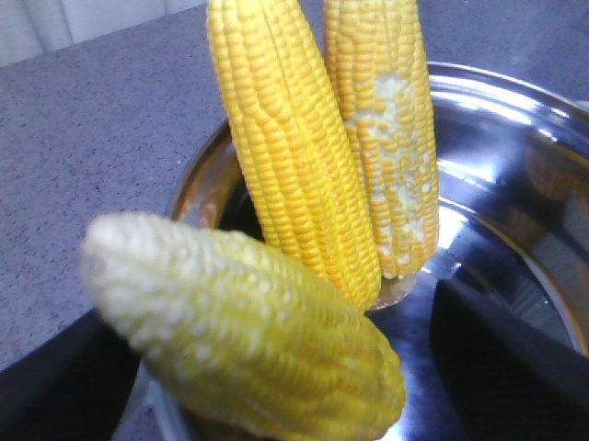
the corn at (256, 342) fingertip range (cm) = 2.3
